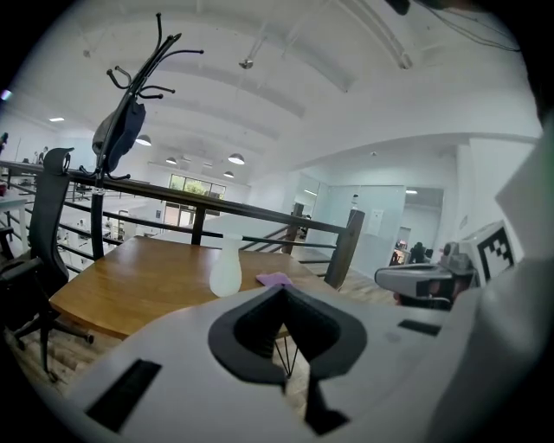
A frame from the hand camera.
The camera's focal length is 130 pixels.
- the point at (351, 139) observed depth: 1.70 m
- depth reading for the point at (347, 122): 1.76 m
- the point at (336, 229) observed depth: 1.39 m
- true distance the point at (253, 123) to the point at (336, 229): 4.07 m
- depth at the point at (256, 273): 0.58 m
